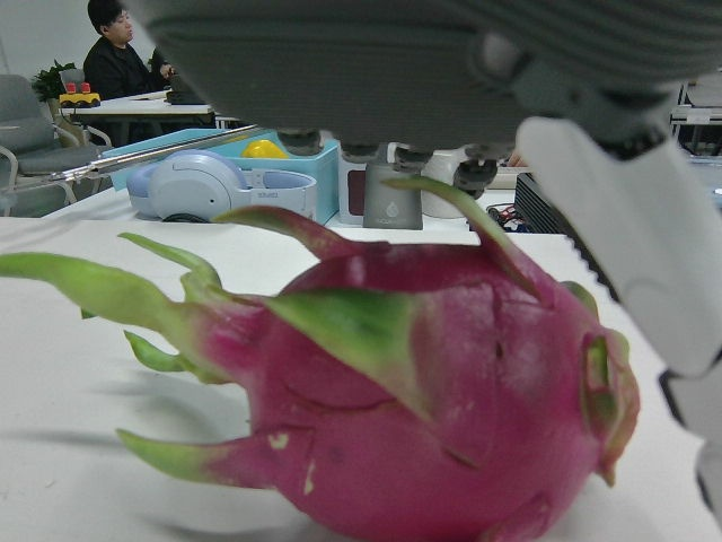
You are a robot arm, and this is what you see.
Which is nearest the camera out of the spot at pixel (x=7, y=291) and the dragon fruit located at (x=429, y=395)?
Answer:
That's the dragon fruit located at (x=429, y=395).
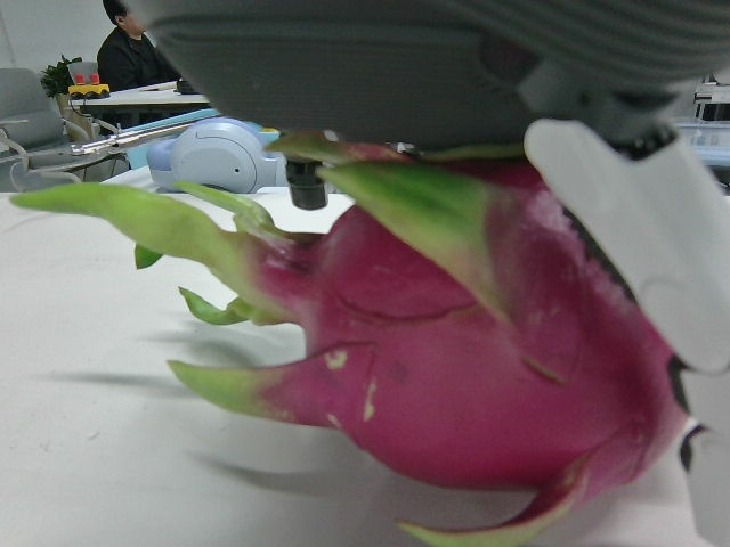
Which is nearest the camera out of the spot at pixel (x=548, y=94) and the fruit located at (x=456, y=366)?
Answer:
That's the spot at pixel (x=548, y=94).
